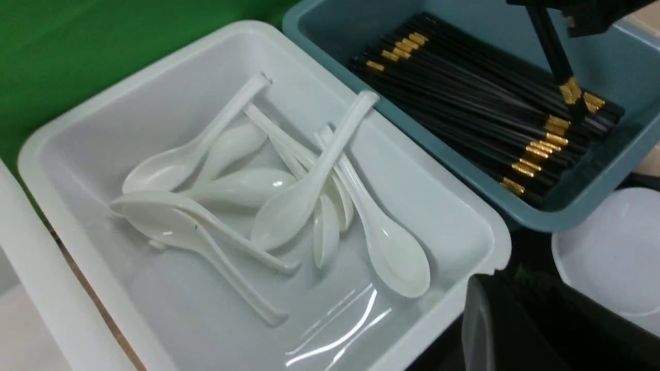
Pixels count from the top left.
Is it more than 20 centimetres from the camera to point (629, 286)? yes
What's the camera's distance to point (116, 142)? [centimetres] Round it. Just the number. 42
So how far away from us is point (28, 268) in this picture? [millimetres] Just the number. 265
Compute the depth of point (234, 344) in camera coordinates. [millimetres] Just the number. 362
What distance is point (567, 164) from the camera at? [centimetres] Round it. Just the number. 41
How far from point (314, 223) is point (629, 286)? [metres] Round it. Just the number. 0.26
